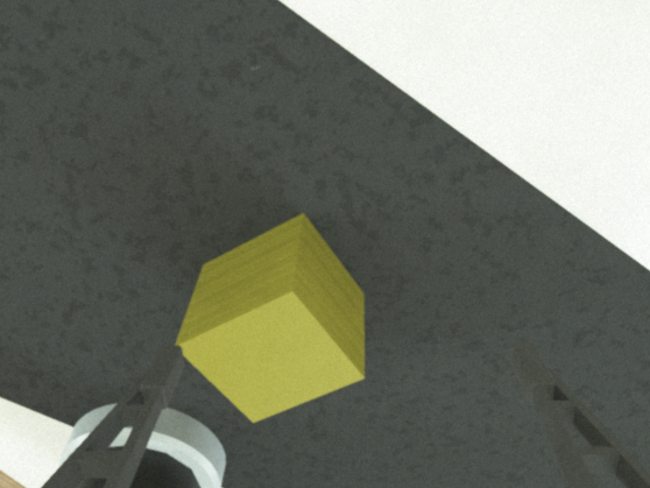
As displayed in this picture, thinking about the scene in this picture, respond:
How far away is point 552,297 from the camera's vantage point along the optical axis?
0.278 m

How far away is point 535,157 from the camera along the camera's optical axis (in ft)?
0.784

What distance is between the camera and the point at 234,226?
26.3 cm

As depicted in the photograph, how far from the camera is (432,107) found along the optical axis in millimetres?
229

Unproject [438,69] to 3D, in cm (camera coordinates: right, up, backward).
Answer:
(4.2, 6.4, -22.1)

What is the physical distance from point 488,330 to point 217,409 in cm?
15.2

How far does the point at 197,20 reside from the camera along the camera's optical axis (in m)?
0.215

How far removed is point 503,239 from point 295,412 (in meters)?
0.151

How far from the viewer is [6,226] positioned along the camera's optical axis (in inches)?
10.59

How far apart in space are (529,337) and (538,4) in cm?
15.6

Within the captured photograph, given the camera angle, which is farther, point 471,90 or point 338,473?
point 338,473

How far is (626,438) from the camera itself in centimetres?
33.2

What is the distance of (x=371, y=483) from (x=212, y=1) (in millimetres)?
284

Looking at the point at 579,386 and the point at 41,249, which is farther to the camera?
the point at 579,386

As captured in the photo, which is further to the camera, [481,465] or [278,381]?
[481,465]

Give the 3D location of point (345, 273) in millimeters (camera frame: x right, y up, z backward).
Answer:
(9, -13, -271)

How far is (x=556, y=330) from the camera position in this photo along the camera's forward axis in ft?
0.948
